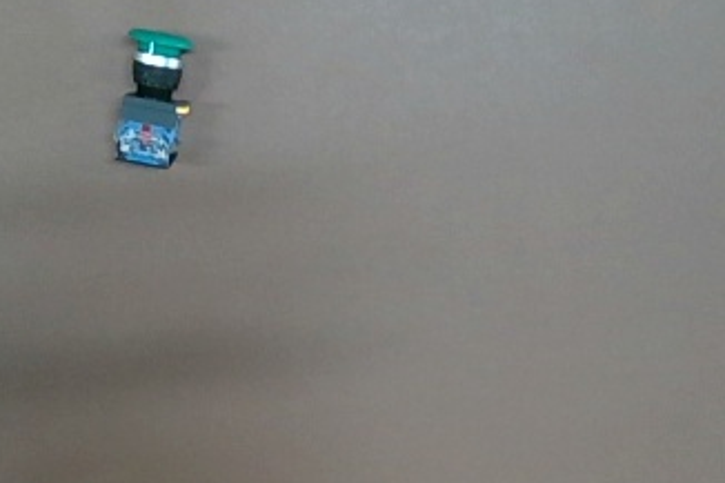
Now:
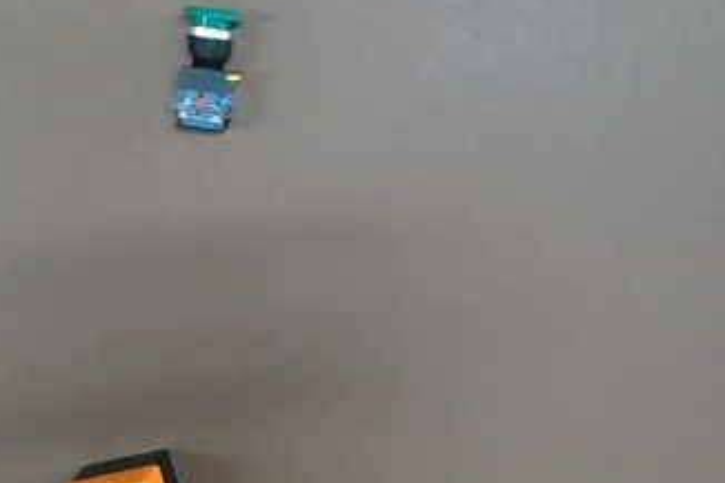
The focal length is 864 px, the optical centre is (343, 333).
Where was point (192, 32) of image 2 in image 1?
[138, 58]
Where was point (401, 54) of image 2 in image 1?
[365, 93]
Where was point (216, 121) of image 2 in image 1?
[162, 156]
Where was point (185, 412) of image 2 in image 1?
[117, 464]
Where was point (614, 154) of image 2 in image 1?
[581, 209]
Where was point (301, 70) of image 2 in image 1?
[256, 104]
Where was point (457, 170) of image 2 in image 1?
[418, 218]
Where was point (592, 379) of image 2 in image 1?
[547, 436]
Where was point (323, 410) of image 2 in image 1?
[267, 464]
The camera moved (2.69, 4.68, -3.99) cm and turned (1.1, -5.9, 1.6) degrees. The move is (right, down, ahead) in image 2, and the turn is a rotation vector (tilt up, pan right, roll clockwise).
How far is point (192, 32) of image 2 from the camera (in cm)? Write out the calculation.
Same point in image 1: (138, 58)
Lens distortion: small
With the camera's turn undone = (138, 58) rotated by (-1.1, 5.9, -1.6) degrees = (224, 86)
Parallax in y = 86 - 32 = 54 px
Pixels from centre = 86 - 333 = -247 px
Depth = (focal length * move down - pixels from centre * move ahead) / parallax = (864 * 4.68 - (-247) * (-3.99)) / 54 = (4043.52 - 985.53) / 54 = 3057.99 / 54 = 56.6 cm
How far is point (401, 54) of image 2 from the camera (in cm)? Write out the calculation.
Same point in image 1: (365, 93)
Lens distortion: small
With the camera's turn undone = (365, 93) rotated by (-1.1, 5.9, -1.6) degrees = (448, 107)
Parallax in y = 107 - 54 = 53 px
Pixels from centre = 107 - 333 = -226 px
Depth = (focal length * move down - pixels from centre * move ahead) / parallax = (864 * 4.68 - (-226) * (-3.99)) / 53 = (4043.52 - 901.74) / 53 = 3141.78 / 53 = 59.3 cm
